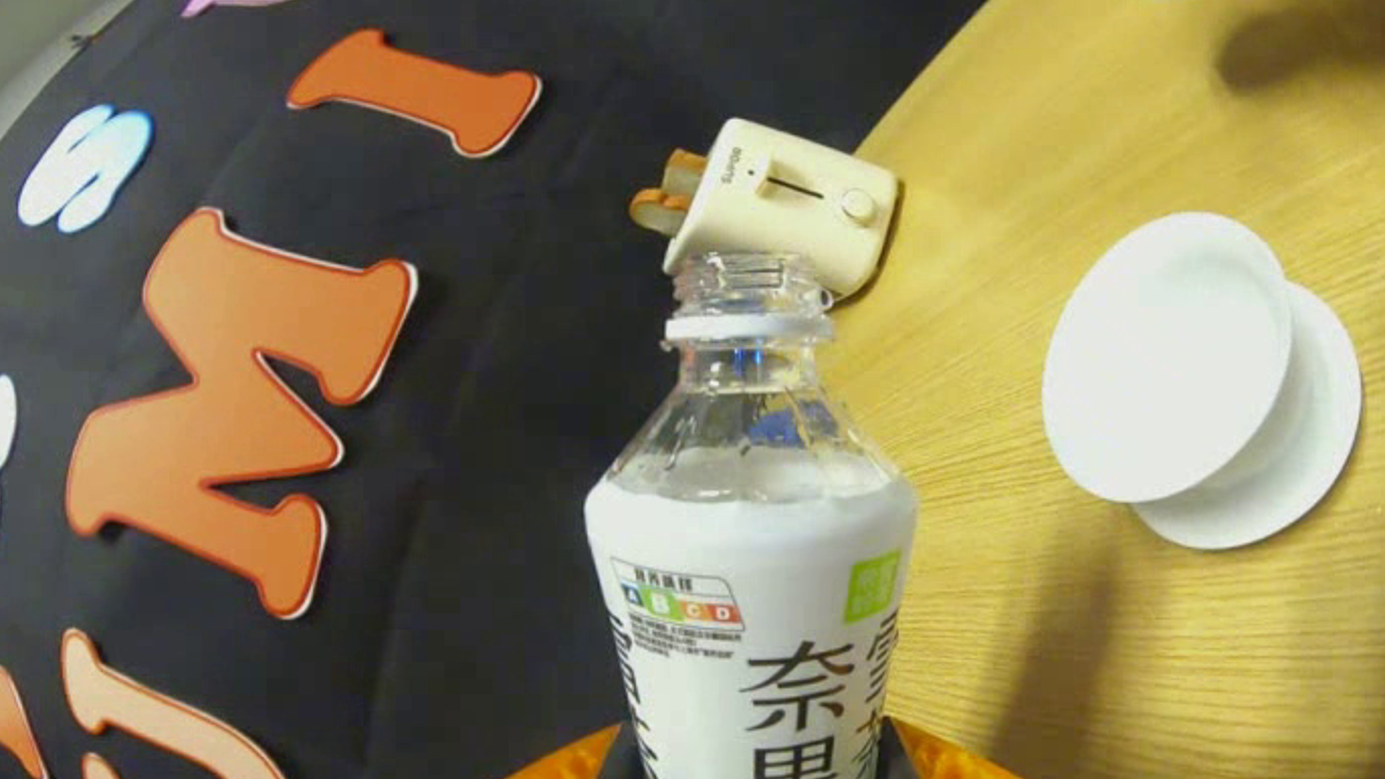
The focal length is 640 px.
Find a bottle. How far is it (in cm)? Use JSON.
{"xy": [756, 509], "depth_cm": 9.3}
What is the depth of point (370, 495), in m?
0.52
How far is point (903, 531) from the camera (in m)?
0.10
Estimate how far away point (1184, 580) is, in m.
0.19
